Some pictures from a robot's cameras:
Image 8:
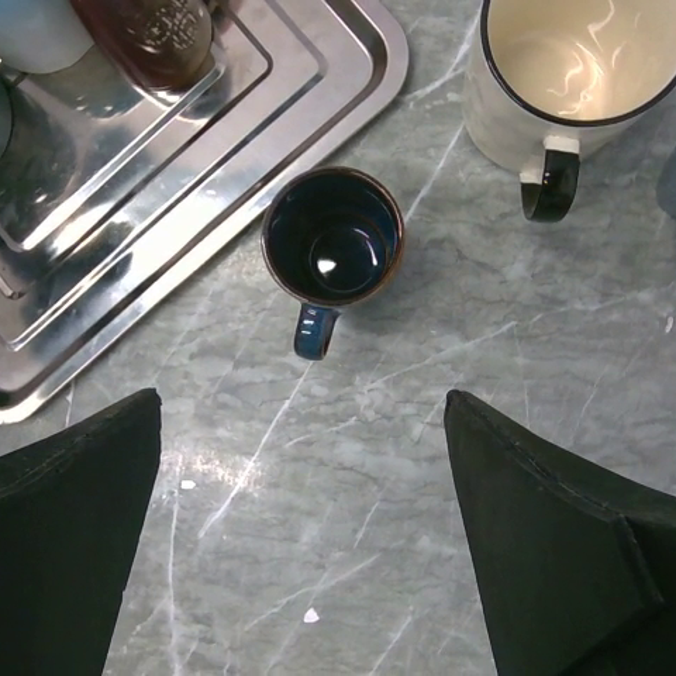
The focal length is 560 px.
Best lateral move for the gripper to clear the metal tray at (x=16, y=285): right.
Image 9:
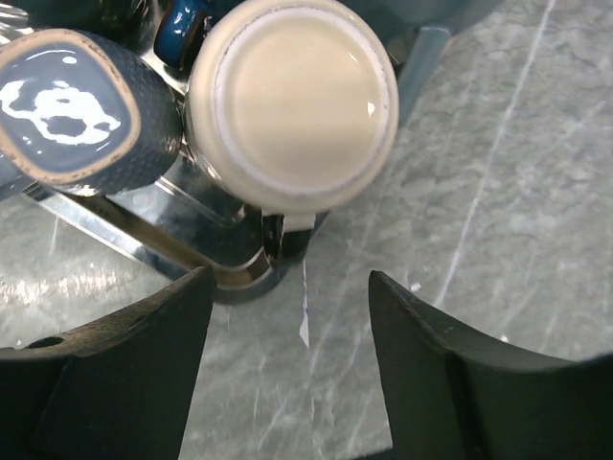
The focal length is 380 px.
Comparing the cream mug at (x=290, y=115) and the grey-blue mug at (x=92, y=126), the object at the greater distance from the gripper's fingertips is the grey-blue mug.
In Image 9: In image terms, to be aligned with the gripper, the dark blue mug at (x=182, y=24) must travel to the right.
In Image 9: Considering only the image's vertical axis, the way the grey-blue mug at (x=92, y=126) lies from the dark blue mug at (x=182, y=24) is down.
